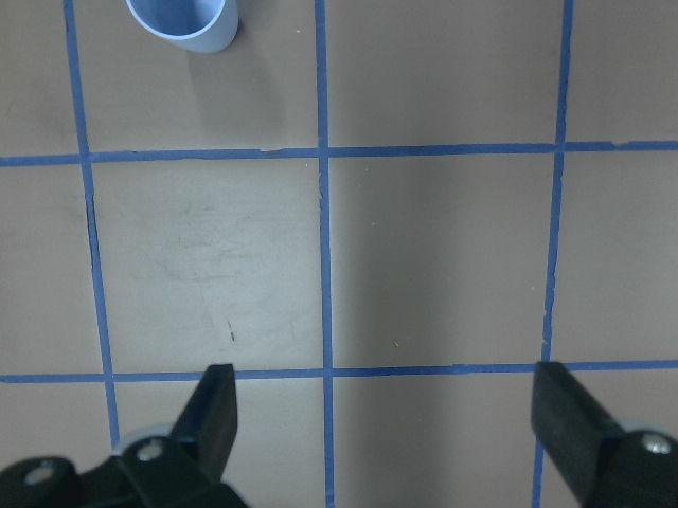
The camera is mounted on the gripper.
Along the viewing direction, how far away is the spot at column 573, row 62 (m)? 0.493 meters
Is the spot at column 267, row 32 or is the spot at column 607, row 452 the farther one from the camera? The spot at column 267, row 32
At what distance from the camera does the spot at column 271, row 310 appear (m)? 0.519 meters
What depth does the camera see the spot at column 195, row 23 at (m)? 0.479 meters
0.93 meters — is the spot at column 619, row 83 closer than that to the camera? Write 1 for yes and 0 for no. 1
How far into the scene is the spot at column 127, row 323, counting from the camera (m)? 0.518 meters
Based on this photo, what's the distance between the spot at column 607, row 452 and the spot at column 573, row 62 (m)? 0.487 meters
